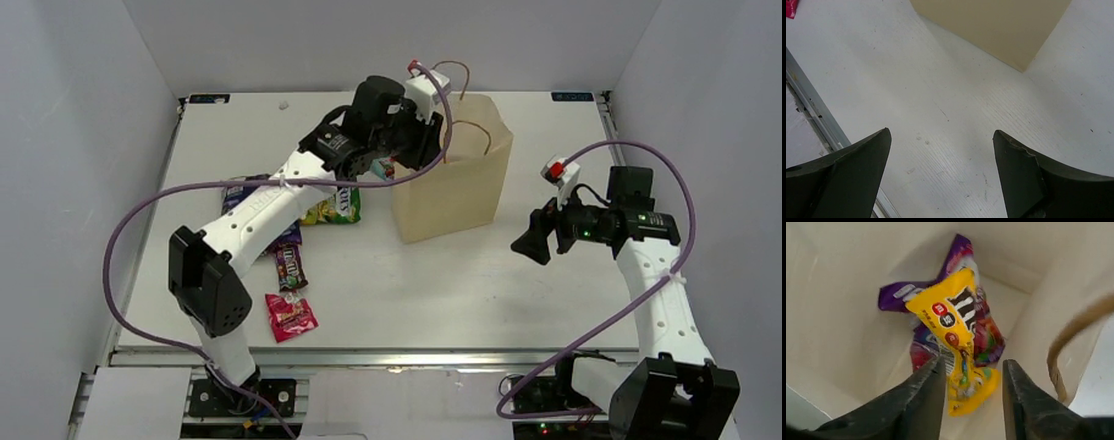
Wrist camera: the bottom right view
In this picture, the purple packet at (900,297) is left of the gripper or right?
left
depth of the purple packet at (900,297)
32.9 cm
